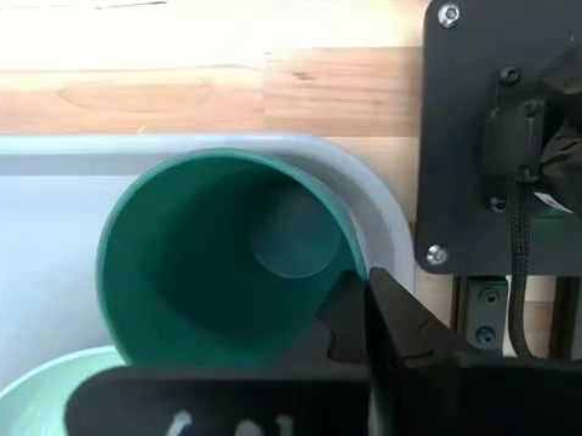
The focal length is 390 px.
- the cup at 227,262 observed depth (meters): 0.177
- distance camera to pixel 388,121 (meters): 0.202
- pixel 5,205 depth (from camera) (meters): 0.231
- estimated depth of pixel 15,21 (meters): 0.215
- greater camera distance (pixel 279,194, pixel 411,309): pixel 279,194
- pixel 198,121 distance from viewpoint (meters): 0.213
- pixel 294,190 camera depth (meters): 0.193
